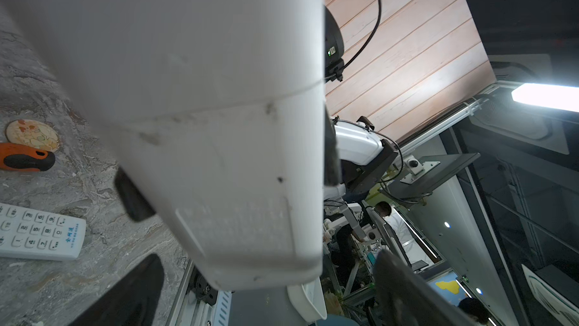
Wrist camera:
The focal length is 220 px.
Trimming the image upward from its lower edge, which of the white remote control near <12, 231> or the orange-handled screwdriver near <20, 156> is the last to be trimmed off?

The orange-handled screwdriver.

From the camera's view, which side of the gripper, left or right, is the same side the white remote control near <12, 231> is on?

Left.

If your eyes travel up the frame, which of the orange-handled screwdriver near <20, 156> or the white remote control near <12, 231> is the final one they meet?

The orange-handled screwdriver.

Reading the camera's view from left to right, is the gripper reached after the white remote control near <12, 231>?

Yes.

